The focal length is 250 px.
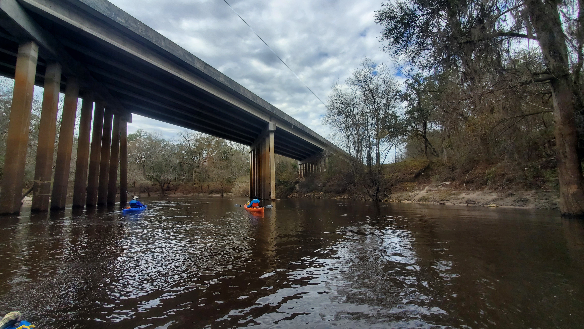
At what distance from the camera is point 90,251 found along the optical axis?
4.89m

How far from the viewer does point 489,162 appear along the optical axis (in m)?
16.9

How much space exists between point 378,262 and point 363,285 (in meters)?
1.12

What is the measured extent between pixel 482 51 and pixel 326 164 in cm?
2437

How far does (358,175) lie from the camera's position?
23.5 m

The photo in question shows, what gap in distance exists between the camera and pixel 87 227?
7969mm

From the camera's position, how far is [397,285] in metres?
3.19

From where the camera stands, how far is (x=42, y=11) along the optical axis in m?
10.3

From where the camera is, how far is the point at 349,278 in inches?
136

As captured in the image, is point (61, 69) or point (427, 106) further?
point (427, 106)

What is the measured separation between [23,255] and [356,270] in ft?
19.4

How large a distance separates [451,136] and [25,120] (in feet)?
58.1

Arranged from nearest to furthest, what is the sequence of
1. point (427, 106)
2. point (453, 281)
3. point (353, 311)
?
point (353, 311)
point (453, 281)
point (427, 106)

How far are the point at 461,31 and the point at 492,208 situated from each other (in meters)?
9.82

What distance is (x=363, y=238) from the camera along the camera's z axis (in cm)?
618

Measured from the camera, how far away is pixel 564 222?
800 centimetres

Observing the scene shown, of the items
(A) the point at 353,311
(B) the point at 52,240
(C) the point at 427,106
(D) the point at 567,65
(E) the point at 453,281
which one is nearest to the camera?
(A) the point at 353,311

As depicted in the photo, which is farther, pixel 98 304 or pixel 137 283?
pixel 137 283

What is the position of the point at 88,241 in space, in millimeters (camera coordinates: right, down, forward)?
(-4767, 1793, 5871)

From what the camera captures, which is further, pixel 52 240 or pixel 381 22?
pixel 381 22

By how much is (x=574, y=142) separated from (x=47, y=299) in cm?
1365

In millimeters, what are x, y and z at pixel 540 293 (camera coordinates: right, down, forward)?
(2881, 1492, 2912)

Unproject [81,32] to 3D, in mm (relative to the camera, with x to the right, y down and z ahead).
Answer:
(-9774, -6106, 11641)
